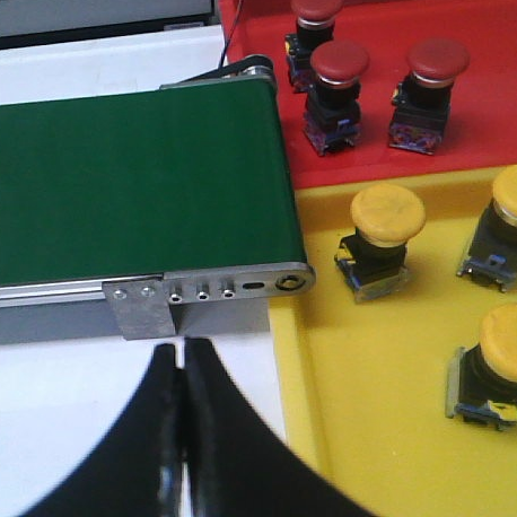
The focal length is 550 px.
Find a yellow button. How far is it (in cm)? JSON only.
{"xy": [511, 330], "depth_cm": 25.2}
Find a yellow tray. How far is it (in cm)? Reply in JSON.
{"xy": [364, 367], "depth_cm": 32.5}
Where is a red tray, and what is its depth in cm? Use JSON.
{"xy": [496, 115], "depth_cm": 42.6}
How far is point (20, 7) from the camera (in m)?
0.52
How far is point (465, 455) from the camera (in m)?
0.29
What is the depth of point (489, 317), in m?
0.26
